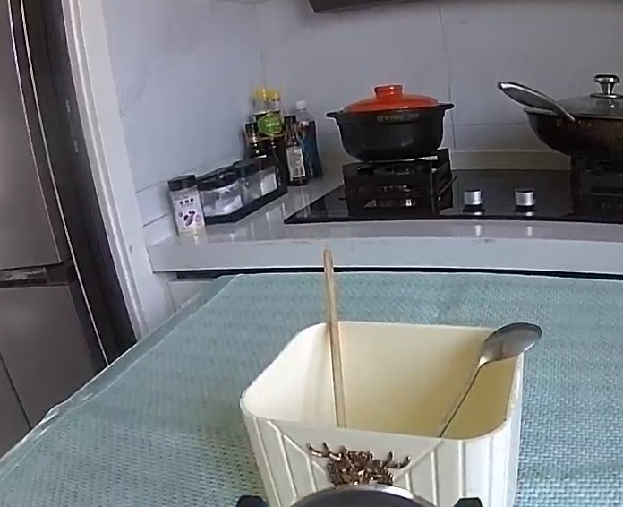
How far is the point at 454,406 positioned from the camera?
0.363m

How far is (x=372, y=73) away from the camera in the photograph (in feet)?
4.343

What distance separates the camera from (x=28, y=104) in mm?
954

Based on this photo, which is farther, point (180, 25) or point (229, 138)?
point (229, 138)

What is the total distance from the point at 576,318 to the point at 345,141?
62.4 centimetres

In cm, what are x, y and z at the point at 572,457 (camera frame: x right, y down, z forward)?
(21.2, 15.9, 38.8)

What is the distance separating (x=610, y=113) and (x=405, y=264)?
0.431 metres

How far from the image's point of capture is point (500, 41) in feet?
3.857

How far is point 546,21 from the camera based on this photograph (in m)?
1.114

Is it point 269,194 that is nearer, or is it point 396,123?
point 396,123

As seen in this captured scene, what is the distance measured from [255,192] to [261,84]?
1.292 ft

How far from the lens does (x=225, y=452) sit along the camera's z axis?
1.563 feet

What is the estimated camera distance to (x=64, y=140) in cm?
92.7

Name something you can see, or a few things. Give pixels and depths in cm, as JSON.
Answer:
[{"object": "holder", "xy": [483, 461], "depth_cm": 25.6}, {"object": "metal spoon", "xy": [506, 342], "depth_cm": 33.7}, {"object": "black hob", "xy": [501, 201], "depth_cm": 92.3}, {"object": "red-lidded pot", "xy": [394, 121], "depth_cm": 100.2}, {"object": "lidded wok", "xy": [609, 121], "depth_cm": 78.5}]

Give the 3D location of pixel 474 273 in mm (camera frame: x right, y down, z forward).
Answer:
(234, 25, 770)

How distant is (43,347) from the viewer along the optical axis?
1.185m

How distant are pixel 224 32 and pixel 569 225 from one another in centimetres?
91.1

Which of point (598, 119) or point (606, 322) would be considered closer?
point (606, 322)
